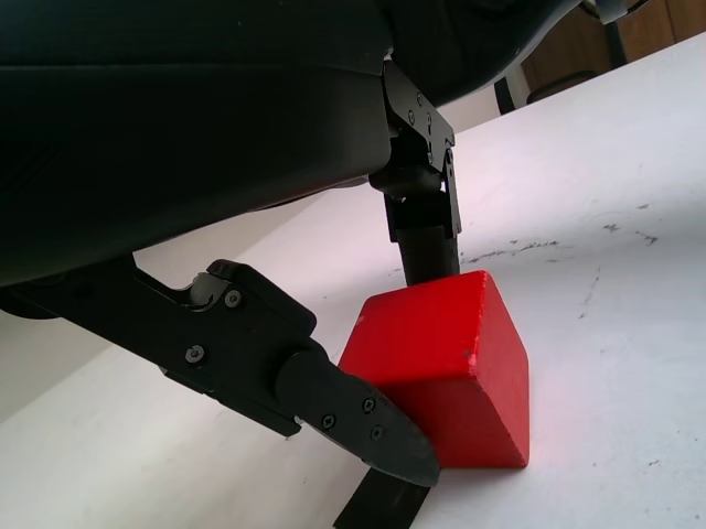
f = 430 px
**Question:** Where along the depth axis is the surface at (483, 477), counting from the camera?
[1] 0.14 metres
[2] 0.28 metres
**Answer:** 1

